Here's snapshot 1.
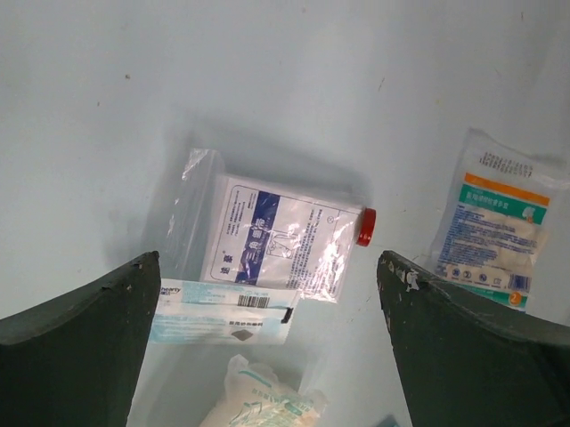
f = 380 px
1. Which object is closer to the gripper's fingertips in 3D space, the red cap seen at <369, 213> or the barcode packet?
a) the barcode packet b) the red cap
b)
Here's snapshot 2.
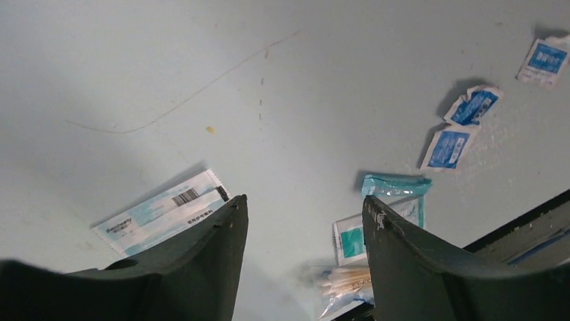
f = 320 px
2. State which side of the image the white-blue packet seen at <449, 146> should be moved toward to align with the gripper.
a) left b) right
a)
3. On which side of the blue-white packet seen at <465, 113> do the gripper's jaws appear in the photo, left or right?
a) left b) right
a)
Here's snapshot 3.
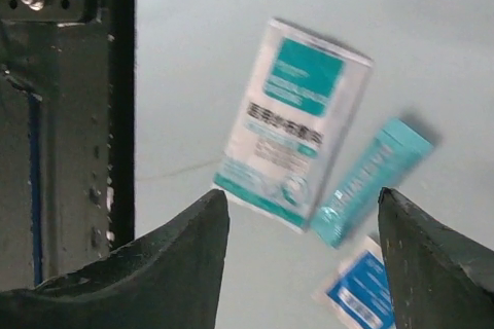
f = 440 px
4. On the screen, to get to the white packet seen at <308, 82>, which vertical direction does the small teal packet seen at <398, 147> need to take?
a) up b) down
a)
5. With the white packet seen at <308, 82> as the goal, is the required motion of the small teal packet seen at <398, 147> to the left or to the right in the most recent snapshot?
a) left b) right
a)
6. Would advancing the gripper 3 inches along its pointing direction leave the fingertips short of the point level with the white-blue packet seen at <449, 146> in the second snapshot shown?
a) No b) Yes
b)
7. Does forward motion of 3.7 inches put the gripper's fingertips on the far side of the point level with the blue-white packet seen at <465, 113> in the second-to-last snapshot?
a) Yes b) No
b)
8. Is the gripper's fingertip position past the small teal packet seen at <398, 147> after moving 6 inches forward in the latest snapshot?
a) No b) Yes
b)
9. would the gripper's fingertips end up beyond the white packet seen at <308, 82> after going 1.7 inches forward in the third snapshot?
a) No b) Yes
a)
